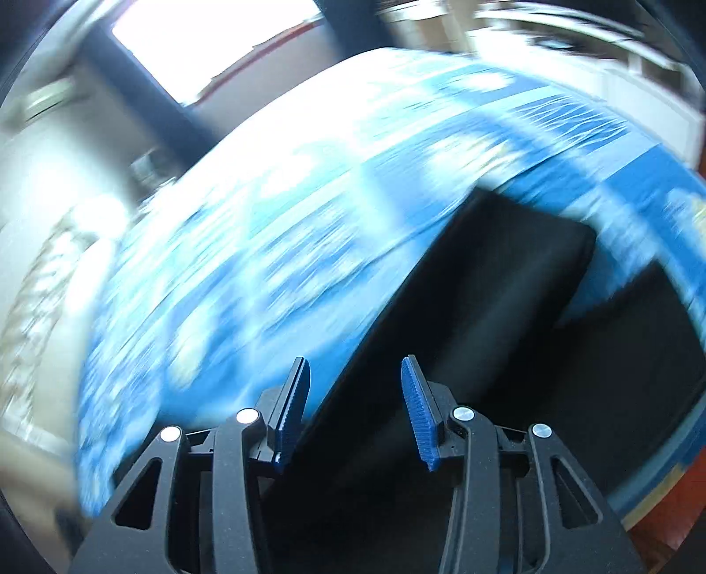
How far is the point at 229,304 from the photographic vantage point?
34.1 centimetres

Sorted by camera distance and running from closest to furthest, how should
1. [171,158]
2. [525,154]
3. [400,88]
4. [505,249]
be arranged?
[505,249] → [525,154] → [400,88] → [171,158]

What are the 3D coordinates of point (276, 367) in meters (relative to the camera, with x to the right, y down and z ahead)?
(-0.081, 0.070, 0.253)

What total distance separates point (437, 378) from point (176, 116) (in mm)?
3121

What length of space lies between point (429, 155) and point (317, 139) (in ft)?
1.023

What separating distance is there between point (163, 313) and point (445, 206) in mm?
519

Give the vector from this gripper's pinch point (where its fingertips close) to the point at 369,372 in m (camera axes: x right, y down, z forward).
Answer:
(0.009, 0.024, 0.081)

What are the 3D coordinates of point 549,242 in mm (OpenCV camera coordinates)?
(172, -49, 195)

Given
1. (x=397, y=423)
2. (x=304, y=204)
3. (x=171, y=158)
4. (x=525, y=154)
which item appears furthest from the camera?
(x=171, y=158)

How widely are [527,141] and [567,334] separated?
0.908 ft

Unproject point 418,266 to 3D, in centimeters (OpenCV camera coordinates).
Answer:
(5.6, -2.8, 24.3)

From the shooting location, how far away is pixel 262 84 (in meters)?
2.016

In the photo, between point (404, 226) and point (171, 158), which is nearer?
point (404, 226)

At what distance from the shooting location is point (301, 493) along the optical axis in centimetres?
17.7

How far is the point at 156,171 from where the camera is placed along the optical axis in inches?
75.30

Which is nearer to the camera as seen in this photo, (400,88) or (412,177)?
(412,177)

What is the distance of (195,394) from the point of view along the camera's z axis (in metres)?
0.282

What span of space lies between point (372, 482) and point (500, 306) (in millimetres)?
165

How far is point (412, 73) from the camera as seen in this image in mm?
603

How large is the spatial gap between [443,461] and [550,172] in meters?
0.322

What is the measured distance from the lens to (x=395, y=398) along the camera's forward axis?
191 millimetres

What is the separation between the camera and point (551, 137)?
256 millimetres

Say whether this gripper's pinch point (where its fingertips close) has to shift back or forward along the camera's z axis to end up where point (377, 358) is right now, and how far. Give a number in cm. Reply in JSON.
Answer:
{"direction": "forward", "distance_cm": 8.5}

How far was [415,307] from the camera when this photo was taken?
0.223 meters

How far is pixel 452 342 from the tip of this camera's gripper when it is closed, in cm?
9.6

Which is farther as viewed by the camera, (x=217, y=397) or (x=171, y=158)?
(x=171, y=158)

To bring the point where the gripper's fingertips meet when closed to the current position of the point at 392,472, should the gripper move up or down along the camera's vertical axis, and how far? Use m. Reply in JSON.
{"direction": "down", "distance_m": 0.089}
